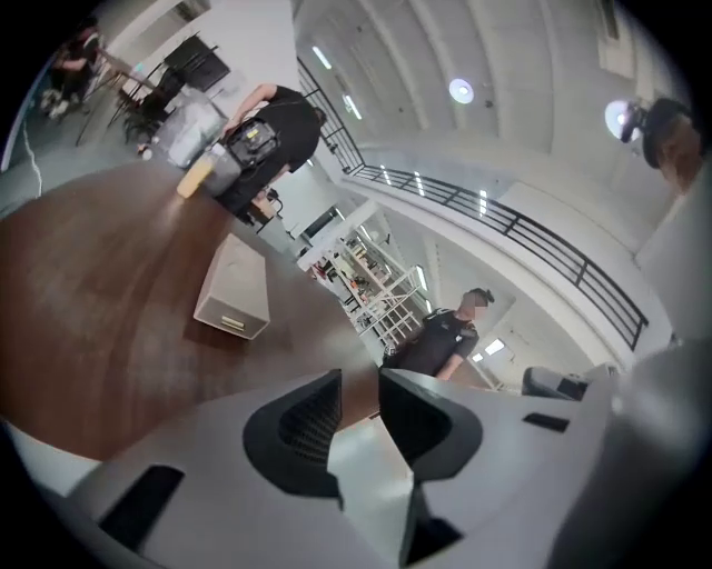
- viewer distance to pixel [397, 349]: 1.35 m
- measured depth of pixel [344, 227]: 3.50 m
- pixel [243, 297] depth estimate: 0.26 m
- range pixel [319, 250] to pixel [455, 315]: 2.96 m
- range to pixel [326, 147]: 4.06 m
- pixel [338, 339] or pixel [319, 250] farther away: pixel [319, 250]
- pixel [455, 315] depth estimate: 1.22 m
- range pixel [338, 339] to pixel [397, 349]: 0.84 m
